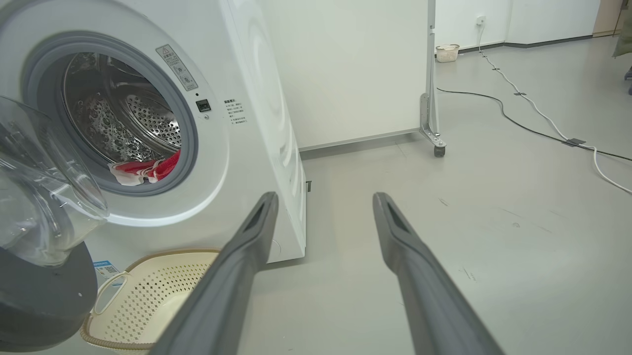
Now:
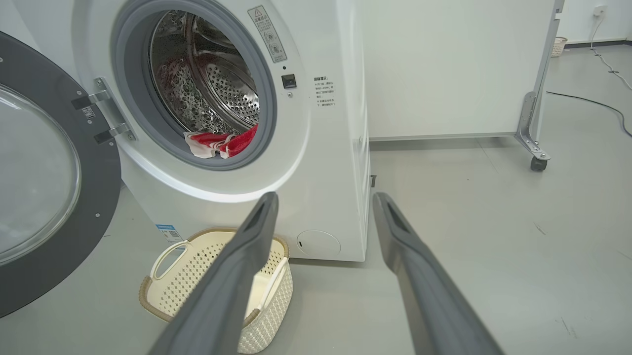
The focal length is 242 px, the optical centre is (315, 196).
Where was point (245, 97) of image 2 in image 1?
[171, 124]
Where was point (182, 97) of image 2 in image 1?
[103, 130]
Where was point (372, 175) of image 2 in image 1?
[307, 181]
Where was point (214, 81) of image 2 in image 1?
[136, 110]
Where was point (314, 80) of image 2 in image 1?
[224, 102]
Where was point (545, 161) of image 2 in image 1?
[443, 148]
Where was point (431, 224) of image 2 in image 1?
[361, 214]
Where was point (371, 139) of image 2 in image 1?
[301, 149]
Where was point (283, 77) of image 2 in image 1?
[197, 102]
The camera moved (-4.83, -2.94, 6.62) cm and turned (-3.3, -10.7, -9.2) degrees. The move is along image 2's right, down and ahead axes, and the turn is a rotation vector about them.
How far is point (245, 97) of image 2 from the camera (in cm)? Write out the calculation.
In image 1: (171, 124)
Lens distortion: small
With the camera's turn undone = (171, 124) rotated by (3.3, 10.7, 9.2) degrees = (237, 98)
Shift in x = 237 - 245 = -8 px, too small to triangulate
Estimated depth ≈ 70.1 cm
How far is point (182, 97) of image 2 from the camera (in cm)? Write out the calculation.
In image 1: (103, 130)
Lens distortion: small
With the camera's turn undone = (103, 130) rotated by (3.3, 10.7, 9.2) degrees = (181, 98)
Shift in x = 181 - 182 = -1 px, too small to triangulate
Estimated depth ≈ 59.5 cm
